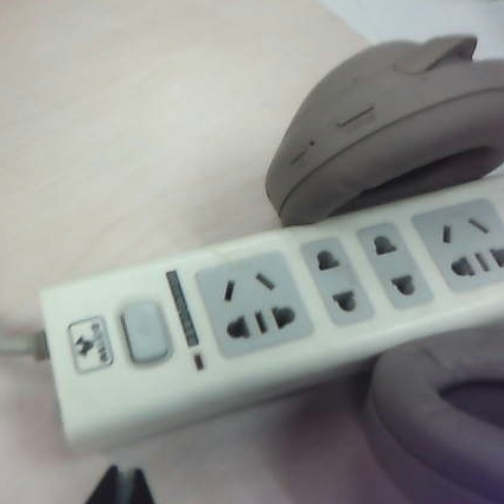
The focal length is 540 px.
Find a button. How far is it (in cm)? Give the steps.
Pixel: (145, 333)
Edge pixels: (138, 302), (153, 363)
Size in pixels = √((153 - 138)² + (363 - 302)²) = 63 px
Physical size ≈ 2.2 cm
Depth = focal length · physical size / size in pixels = 540 · 2.2 / 63 = 18.9 cm
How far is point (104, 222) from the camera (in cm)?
24.1
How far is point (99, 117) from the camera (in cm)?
26.8
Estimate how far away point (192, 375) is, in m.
0.174
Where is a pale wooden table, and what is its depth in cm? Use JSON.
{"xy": [85, 119], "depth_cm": 26.8}
